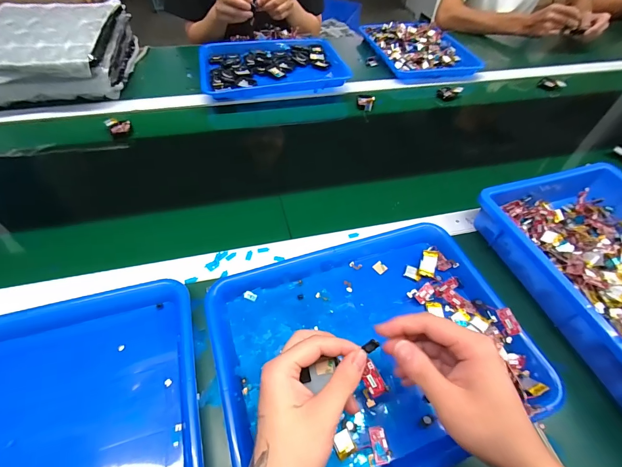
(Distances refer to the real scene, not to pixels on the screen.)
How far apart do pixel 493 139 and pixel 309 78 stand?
0.967 meters

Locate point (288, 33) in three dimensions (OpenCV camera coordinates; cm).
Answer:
(-6.0, -53.6, 82.9)

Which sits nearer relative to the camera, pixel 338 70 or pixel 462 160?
pixel 338 70

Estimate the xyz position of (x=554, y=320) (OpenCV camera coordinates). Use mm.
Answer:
(297, 106, 376)

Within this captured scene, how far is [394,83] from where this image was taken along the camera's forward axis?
73.4cm

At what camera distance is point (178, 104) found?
64.3 cm

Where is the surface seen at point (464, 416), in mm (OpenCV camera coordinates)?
(111, 133, 224)

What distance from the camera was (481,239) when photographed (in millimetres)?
468

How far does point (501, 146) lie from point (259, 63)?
3.528 ft

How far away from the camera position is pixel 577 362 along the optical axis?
1.184ft

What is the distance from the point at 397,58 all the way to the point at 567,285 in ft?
2.204

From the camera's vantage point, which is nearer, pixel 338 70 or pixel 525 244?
pixel 525 244

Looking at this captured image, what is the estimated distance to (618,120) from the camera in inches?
39.12

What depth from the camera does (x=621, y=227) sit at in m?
0.457

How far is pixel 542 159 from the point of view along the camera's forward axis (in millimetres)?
1223

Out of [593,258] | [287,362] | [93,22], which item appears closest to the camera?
[287,362]

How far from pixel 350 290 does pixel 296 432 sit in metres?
0.201

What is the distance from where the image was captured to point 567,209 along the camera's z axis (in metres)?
0.481

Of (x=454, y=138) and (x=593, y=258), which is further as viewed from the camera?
(x=454, y=138)

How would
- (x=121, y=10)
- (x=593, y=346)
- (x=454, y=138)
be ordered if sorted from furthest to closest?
(x=454, y=138)
(x=121, y=10)
(x=593, y=346)

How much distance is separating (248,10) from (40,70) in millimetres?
451

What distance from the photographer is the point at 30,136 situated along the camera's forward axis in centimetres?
66.9

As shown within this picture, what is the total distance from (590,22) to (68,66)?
4.200ft
